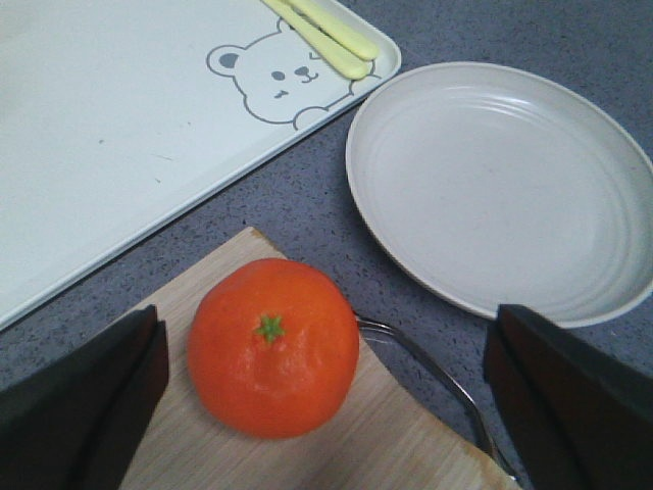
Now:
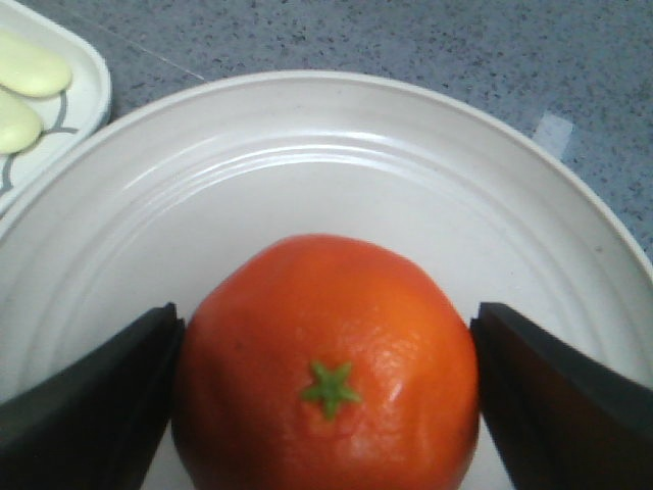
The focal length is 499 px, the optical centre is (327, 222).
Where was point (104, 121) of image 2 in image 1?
[391, 75]
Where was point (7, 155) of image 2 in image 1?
[351, 80]
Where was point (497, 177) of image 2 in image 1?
[581, 129]
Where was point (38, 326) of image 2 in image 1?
[368, 142]
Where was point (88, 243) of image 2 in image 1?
[389, 117]
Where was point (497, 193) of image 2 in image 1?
[580, 137]
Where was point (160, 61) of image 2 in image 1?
[413, 56]
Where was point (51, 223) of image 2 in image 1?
[381, 103]
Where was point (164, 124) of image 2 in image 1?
[427, 76]
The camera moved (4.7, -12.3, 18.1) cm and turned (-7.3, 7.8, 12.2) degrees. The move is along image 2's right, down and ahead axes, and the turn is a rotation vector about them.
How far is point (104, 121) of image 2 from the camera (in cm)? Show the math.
In image 1: (391, 75)
Lens distortion: small
With the camera's turn undone = (391, 75) rotated by (7.3, -7.8, -12.2) degrees = (284, 0)
Parallax in x = 284 - 104 = 180 px
Pixels from centre = 284 - 327 = -43 px
Depth = (focal length * move right - pixels from centre * move ahead) / parallax = (499 * 4.7 - (-43) * 18.1) / 180 = (2345.3 - (-778.3)) / 180 = 3123.6 / 180 = 17.4 cm
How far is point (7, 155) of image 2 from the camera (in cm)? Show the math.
In image 1: (351, 80)
Lens distortion: small
With the camera's turn undone = (351, 80) rotated by (7.3, -7.8, -12.2) degrees = (244, 13)
Parallax in x = 244 - 7 = 237 px
Pixels from centre = 244 - 327 = -83 px
Depth = (focal length * move right - pixels from centre * move ahead) / parallax = (499 * 4.7 - (-83) * 18.1) / 237 = (2345.3 - (-1502.3)) / 237 = 3847.6 / 237 = 16.2 cm
